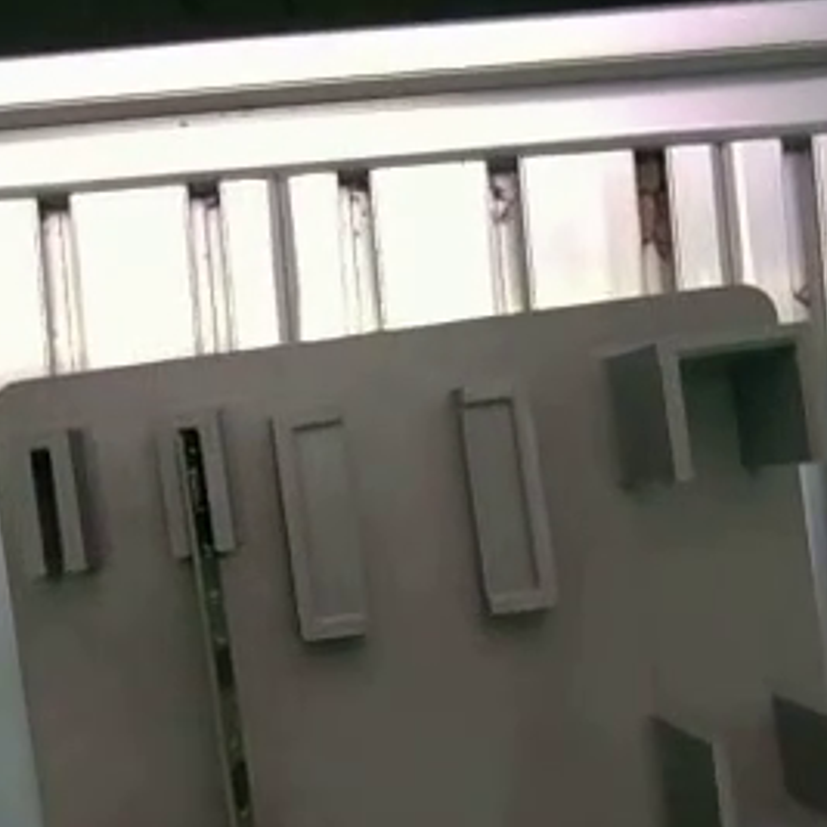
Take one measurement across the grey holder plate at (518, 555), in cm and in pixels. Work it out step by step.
Real size ≈ 20.4 cm
Opposite edges: (45, 796), (821, 690)
Size in the image = sqrt((821 - 45)^2 + (796 - 690)^2) = 783 px
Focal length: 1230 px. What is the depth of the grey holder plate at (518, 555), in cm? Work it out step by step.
Distance = focal length * real size / size in the image = 1230 * 20.4 / 783 = 32.0 cm
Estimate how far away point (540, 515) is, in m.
0.307
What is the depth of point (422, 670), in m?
0.318
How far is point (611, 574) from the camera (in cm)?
31.9
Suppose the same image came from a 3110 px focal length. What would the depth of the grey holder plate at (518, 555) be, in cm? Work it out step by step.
Distance = focal length * real size / size in the image = 3110 * 20.4 / 783 = 81.0 cm
